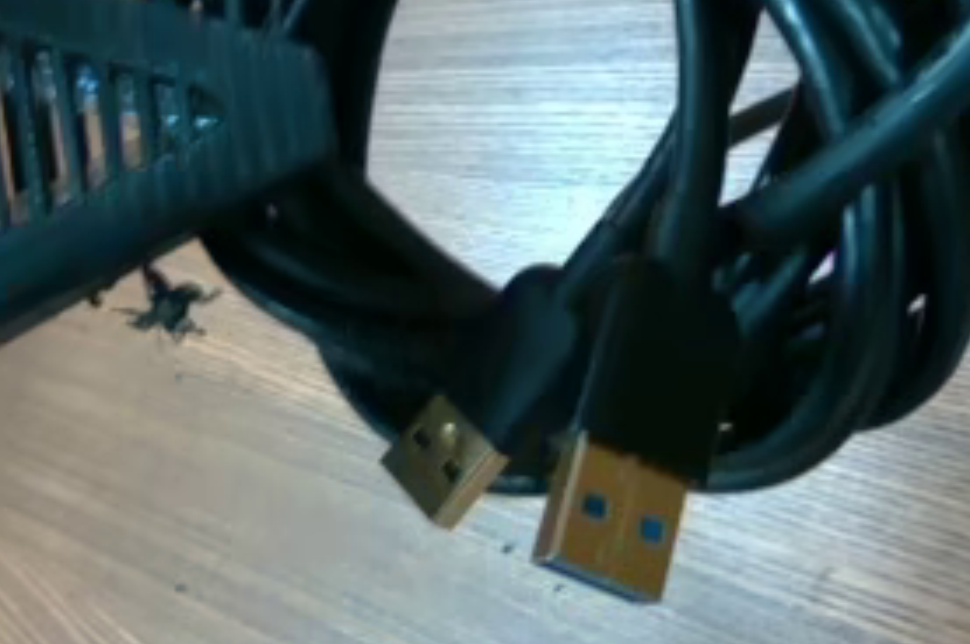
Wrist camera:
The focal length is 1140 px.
How long do you think the plug located at (660,355) is in centimeters? Tell me briefly.
Roughly 3.4 cm at its longest.
What's the range from the camera to the plug located at (660,355) in centimeters? Tell me briefly.
The plug located at (660,355) sits about 12.2 cm away.
